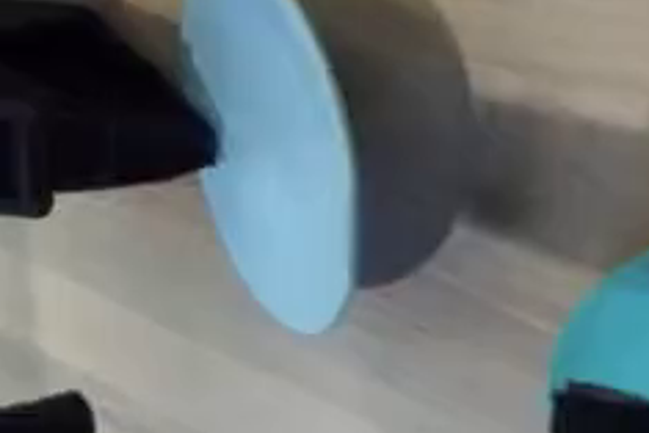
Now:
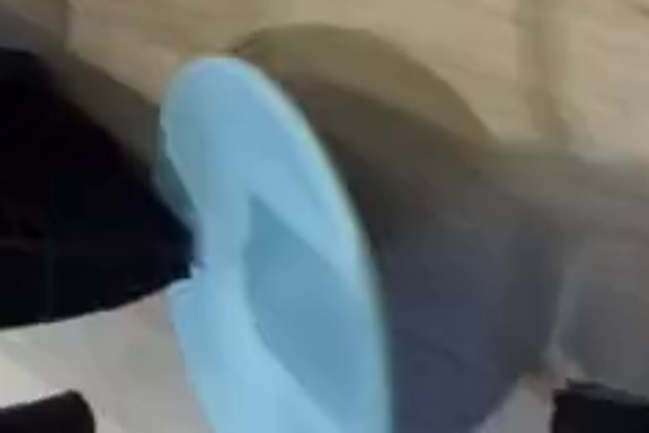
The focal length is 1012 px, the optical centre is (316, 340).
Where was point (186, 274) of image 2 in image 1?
[212, 162]
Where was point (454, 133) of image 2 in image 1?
[407, 11]
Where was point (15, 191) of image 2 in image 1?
[81, 84]
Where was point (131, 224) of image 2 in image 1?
[168, 112]
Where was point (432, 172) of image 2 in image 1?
[393, 46]
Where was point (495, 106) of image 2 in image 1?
out of view
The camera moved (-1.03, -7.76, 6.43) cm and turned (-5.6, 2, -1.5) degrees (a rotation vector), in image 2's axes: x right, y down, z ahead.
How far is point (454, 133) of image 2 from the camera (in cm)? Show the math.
Match in image 1: (407, 11)
Lens distortion: small
Corrected for the turn = (407, 11) rotated by (5.6, -2, 1.5) degrees = (384, -99)
Disparity in y = -99 - 133 = -232 px
Pixels from centre = -99 - 340 = -439 px
Depth = (focal length · move down - pixels from centre · move ahead) / disparity = (1012 · (-7.76) - (-439) · 6.43) / (-232) = (-7853.12 - (-2822.77)) / (-232) = -5030.35 / (-232) = 21.7 cm
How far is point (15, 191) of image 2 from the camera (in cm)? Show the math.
Match in image 1: (81, 84)
Lens distortion: small
Corrected for the turn = (81, 84) rotated by (5.6, -2, 1.5) degrees = (44, -34)
Disparity in y = -34 - 191 = -225 px
Pixels from centre = -34 - 340 = -374 px
Depth = (focal length · move down - pixels from centre · move ahead) / disparity = (1012 · (-7.76) - (-374) · 6.43) / (-225) = (-7853.12 - (-2404.82)) / (-225) = -5448.3 / (-225) = 24.2 cm
